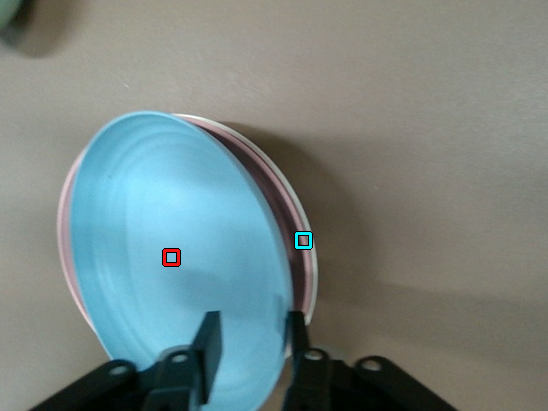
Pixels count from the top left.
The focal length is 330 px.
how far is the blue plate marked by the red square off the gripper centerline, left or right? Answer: 58 mm to the left.
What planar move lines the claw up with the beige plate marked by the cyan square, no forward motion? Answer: That's 26 mm to the right and 38 mm up.
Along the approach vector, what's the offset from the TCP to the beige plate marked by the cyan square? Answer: 26 mm in the pointing direction.
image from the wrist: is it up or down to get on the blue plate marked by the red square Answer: Should be up.
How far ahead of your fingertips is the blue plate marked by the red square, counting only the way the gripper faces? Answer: 59 mm forward.
